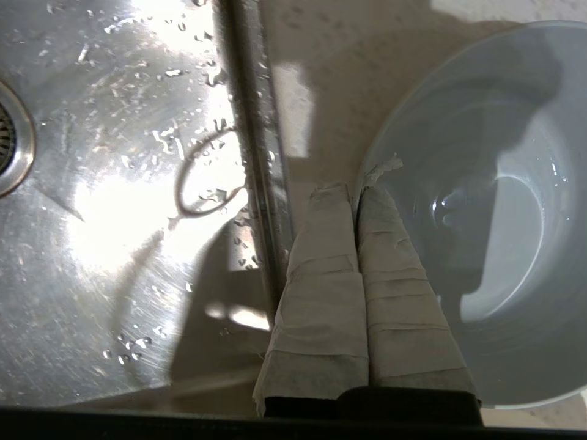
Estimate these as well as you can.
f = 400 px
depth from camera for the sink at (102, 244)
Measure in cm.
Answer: 36.9 cm
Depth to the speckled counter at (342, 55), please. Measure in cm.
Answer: 16.6 cm
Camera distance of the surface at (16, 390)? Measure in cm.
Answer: 37.8 cm
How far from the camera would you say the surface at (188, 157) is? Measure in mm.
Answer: 362 mm
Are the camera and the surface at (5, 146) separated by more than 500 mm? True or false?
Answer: False
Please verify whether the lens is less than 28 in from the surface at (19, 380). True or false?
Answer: True
